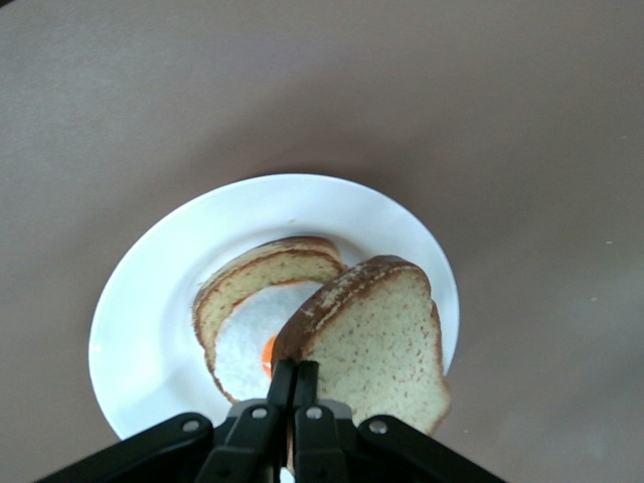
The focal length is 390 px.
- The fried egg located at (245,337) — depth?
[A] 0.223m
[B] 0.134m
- A
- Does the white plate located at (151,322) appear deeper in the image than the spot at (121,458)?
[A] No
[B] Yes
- B
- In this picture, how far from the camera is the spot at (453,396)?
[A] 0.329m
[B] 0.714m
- A
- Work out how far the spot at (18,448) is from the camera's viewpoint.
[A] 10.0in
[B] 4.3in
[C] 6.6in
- A
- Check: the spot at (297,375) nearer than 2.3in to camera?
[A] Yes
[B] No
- B
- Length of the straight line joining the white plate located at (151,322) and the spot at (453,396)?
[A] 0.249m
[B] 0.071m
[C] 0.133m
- A
